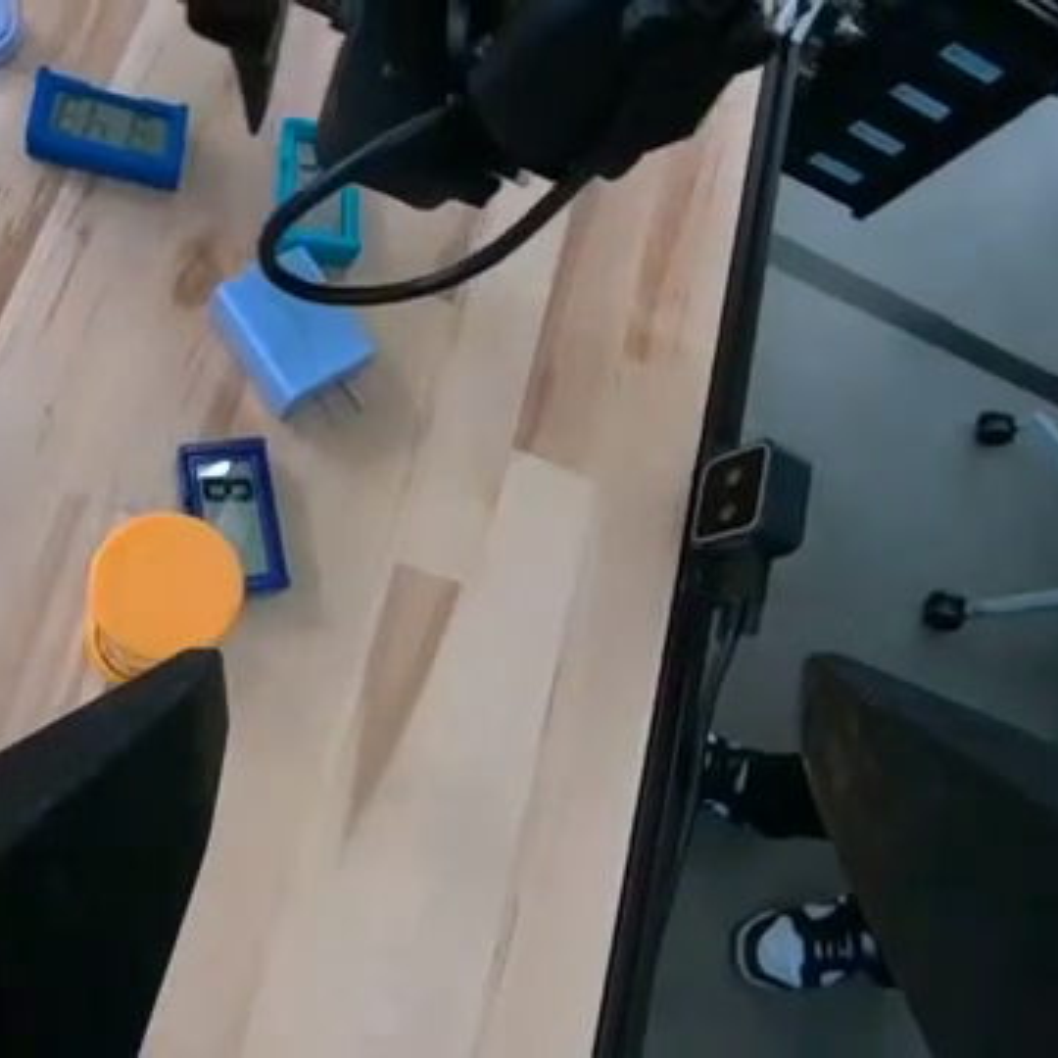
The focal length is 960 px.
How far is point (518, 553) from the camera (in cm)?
42.5
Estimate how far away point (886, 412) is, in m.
1.629
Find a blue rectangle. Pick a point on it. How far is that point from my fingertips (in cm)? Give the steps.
Where the fingertips would meet: pixel (506, 704), depth ≈ 11.0 cm
Blue rectangle: pixel (148, 121), depth ≈ 40.4 cm
Ahead = object depth - fingertip depth = 40.4 - 11.0 = 29.4 cm
Right of the fingertips ≈ -12.5 cm
Down from the fingertips ≈ -19.6 cm
Straight-line distance = √(ahead² + right² + down²) = √(29.4² + (-12.5)² + (-19.6)²) = 37.5 cm
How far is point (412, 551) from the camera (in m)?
0.409
